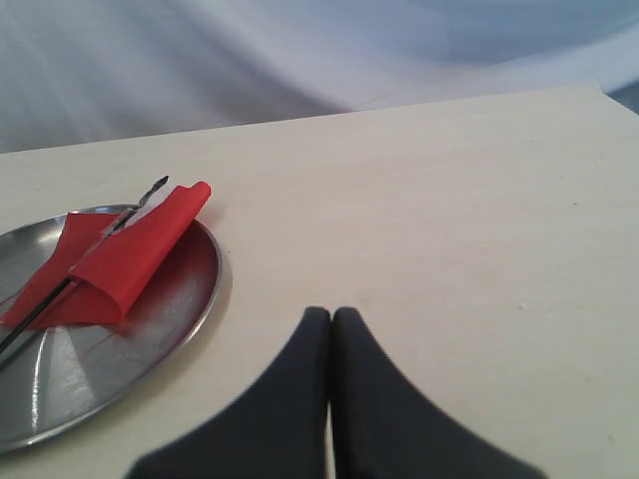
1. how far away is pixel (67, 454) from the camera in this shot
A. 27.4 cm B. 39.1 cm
A. 27.4 cm
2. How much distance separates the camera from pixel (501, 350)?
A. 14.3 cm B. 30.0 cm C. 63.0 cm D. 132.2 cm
B. 30.0 cm
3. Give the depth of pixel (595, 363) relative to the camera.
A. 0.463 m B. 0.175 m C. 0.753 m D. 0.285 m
D. 0.285 m
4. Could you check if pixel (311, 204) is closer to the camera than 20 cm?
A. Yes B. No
B. No
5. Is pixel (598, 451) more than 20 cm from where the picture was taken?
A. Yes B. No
A. Yes
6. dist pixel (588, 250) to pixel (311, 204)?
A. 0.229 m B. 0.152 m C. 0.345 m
A. 0.229 m
